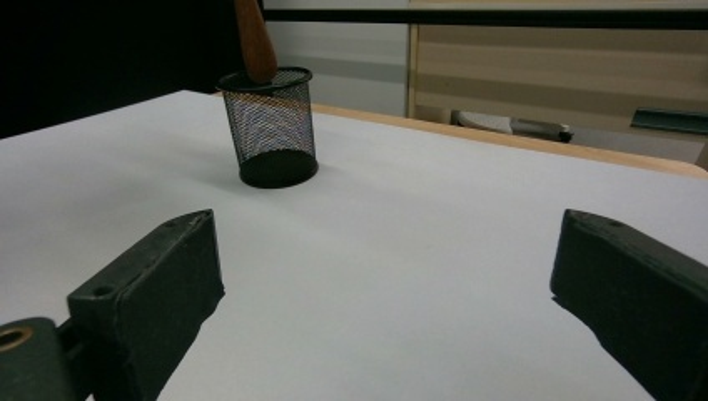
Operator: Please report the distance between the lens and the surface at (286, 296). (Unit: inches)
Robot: 9.1in
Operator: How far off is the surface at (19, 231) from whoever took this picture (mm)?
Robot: 304mm
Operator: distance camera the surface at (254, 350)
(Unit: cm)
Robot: 19.8cm
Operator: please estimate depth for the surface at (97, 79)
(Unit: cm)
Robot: 92.2cm
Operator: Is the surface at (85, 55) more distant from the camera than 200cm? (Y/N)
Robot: N
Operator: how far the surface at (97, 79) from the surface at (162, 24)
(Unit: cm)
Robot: 25.2cm
